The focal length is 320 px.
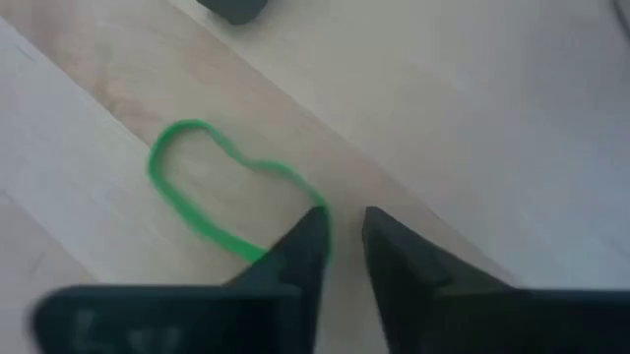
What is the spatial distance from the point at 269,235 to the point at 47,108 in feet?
0.280

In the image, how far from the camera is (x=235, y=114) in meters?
0.103

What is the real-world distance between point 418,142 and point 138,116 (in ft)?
0.298

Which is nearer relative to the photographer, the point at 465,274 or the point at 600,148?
the point at 465,274

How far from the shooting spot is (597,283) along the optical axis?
96mm

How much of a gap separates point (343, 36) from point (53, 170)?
0.341ft

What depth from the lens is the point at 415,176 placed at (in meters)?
0.100

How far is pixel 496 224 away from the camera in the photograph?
0.099 meters

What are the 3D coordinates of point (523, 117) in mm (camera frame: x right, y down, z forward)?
(68, -19, 103)

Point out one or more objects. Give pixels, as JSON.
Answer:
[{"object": "green rubber band", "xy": [221, 197]}]

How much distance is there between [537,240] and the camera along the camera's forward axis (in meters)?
0.098

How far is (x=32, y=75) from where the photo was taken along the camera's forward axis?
10.7 cm

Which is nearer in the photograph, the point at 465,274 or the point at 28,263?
the point at 465,274

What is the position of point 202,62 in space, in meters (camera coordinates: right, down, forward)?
(-0.037, -0.038, 0.107)

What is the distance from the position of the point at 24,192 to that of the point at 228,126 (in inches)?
2.68

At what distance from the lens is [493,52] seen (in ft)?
0.347

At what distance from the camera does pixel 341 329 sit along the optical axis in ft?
0.309
